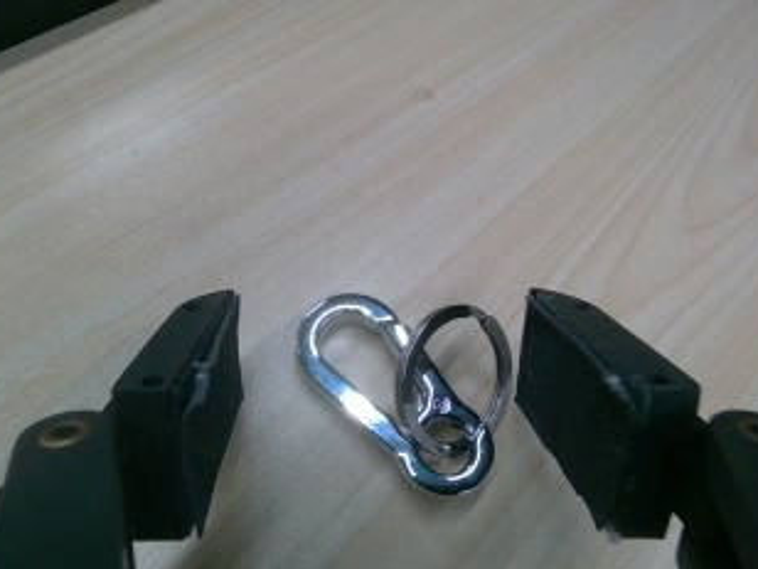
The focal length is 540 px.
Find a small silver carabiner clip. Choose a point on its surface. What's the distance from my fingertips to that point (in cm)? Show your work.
Where the fingertips would meet: pixel (375, 331), depth ≈ 11.4 cm
Small silver carabiner clip: pixel (429, 405), depth ≈ 10.8 cm
Forward = object depth − fingertip depth = 10.8 − 11.4 = -0.6 cm
Right of the fingertips ≈ 1.0 cm
Down from the fingertips ≈ 1.5 cm
Total distance = √(forward² + right² + down²) = √((-0.6)² + 1.0² + 1.5²) = 1.9 cm
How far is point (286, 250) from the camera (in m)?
0.13
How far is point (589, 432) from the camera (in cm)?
7.6
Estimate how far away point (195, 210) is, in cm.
13.4
